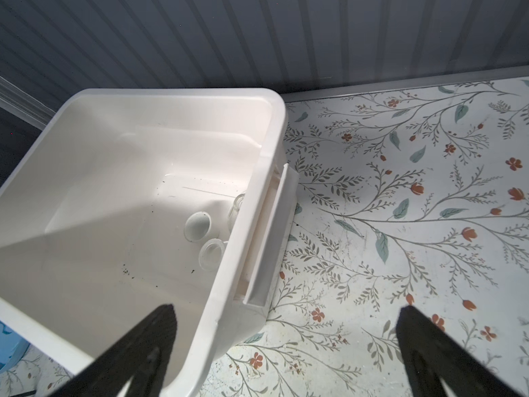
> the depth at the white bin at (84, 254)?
31.7cm
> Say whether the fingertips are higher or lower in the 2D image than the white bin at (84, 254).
lower
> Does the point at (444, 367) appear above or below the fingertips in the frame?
below
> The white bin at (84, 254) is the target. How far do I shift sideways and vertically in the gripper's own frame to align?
27.7cm to the left, then 13.3cm down
